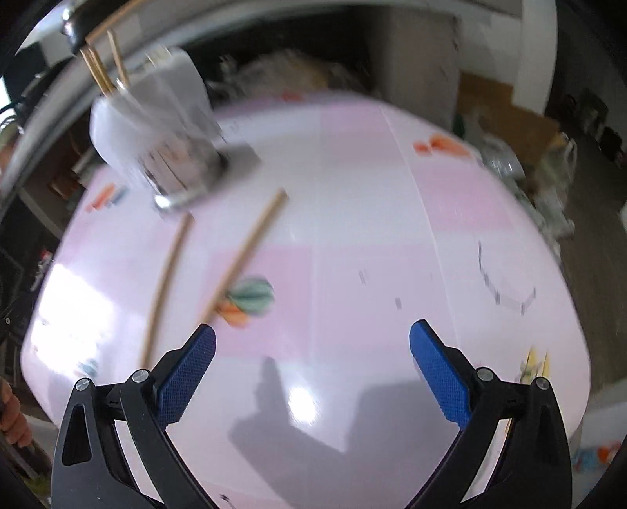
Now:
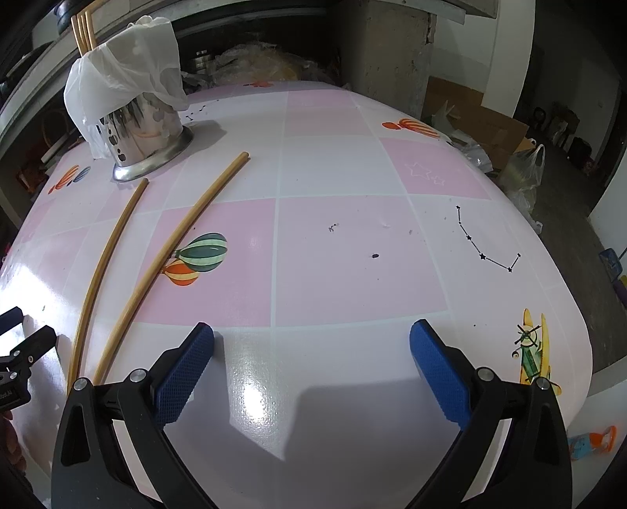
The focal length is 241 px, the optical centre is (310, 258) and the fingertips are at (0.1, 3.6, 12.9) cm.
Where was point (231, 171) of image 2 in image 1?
[270, 210]
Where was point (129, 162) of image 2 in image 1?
[169, 192]
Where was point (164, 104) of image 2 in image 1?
[197, 139]
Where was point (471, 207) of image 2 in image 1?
[493, 243]
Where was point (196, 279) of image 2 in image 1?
[248, 322]
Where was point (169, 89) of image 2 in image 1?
[200, 124]
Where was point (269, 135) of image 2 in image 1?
[304, 166]
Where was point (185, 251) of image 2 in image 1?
[236, 295]
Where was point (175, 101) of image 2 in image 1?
[208, 135]
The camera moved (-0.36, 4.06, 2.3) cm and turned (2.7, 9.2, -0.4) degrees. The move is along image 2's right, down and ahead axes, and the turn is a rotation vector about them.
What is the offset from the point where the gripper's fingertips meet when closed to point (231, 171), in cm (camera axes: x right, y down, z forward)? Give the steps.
Same point in image 1: (270, 210)
Lens distortion: too large to triangulate
Estimated depth ≈ 18.9 cm
Right of the camera ≈ -6.8 cm
Down from the camera ≈ -7.5 cm
From the fingertips = (right, down, depth) - fingertips = (-6.8, -7.5, 18.9) - (0.1, 3.6, 12.9) = (-6.9, -11.1, 6.0) cm
Is that point where the fingertips would close? no
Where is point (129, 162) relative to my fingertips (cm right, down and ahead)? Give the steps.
Same point in image 1: (169, 192)
Lens distortion: too large to triangulate
Estimated depth ≈ 19.7 cm
Right of the camera ≈ -20.2 cm
Down from the camera ≈ -10.7 cm
From the fingertips = (right, down, depth) - fingertips = (-20.2, -10.7, 19.7) - (0.1, 3.6, 12.9) = (-20.3, -14.3, 6.8) cm
Is that point where the fingertips would close? no
